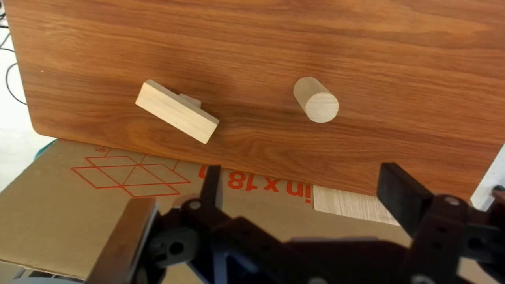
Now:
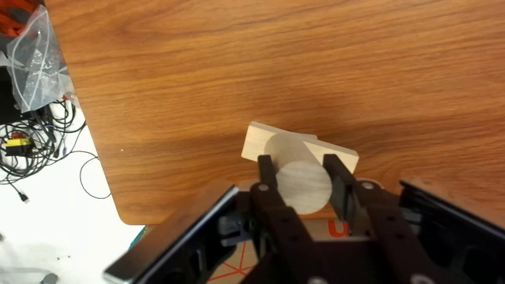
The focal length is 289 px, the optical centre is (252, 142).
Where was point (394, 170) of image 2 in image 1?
[250, 140]
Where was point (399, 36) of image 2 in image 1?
[268, 47]
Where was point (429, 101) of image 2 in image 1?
[280, 99]
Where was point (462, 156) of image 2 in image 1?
[294, 141]
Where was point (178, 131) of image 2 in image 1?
[95, 69]
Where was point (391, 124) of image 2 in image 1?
[253, 108]
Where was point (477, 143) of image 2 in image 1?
[304, 135]
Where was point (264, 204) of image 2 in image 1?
on the gripper
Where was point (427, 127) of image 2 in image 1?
[276, 116]
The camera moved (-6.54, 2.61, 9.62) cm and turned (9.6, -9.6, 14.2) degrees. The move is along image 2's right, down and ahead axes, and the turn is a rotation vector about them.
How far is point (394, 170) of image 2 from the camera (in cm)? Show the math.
Match in image 1: (250, 140)
Lens distortion: small
With the camera's turn undone = (250, 140) rotated by (-9.6, 9.6, -14.2) degrees = (304, 183)
Parallax in x = 304 - 394 = -90 px
Pixels from centre = 304 - 252 = 52 px
Depth = (focal length * move right - pixels from centre * move ahead) / parallax = (289 * (-6.54) - 52 * 9.62) / (-90) = (-1890.06 - 500.24) / (-90) = -2390.3 / (-90) = 26.6 cm
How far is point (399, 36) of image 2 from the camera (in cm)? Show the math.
Match in image 1: (268, 47)
Lens distortion: small
With the camera's turn undone = (268, 47) rotated by (-9.6, 9.6, -14.2) degrees = (298, 90)
Parallax in x = 298 - 399 = -101 px
Pixels from centre = 298 - 252 = 46 px
Depth = (focal length * move right - pixels from centre * move ahead) / parallax = (289 * (-6.54) - 46 * 9.62) / (-101) = (-1890.06 - 442.52) / (-101) = -2332.58 / (-101) = 23.1 cm
